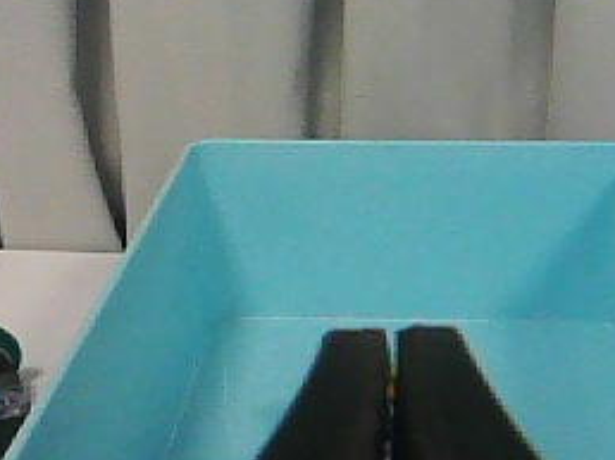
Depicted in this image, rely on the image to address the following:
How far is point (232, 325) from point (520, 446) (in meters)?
0.537

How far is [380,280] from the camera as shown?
2.039 feet

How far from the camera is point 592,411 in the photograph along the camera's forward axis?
1.761 ft

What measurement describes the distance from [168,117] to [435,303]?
18.7 cm

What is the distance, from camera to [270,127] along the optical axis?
26.24 inches

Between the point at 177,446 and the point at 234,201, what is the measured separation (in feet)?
0.441

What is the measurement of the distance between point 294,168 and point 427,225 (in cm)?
7.6

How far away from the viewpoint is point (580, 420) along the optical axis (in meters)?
0.531

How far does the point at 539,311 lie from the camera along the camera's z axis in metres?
0.622

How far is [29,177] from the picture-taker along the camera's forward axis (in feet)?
2.323

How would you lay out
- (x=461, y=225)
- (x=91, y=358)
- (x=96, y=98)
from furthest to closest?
1. (x=96, y=98)
2. (x=461, y=225)
3. (x=91, y=358)

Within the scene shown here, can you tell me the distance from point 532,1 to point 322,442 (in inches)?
22.46

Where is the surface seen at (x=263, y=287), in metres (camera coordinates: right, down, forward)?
(-0.023, 0.030, 0.624)

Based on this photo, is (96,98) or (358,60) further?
(96,98)

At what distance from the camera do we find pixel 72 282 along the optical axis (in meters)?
0.677

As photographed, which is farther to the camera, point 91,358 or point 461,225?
point 461,225

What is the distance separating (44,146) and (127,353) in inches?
10.31

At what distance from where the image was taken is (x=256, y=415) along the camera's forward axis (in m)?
0.549

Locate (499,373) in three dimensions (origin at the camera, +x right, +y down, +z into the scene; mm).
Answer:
(93, 69, 569)

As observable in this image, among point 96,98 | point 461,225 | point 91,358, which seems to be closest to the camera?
point 91,358

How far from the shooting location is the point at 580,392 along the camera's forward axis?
55.1cm

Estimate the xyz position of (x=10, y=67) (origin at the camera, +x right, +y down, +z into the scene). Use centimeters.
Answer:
(-16.8, -9.3, 67.7)
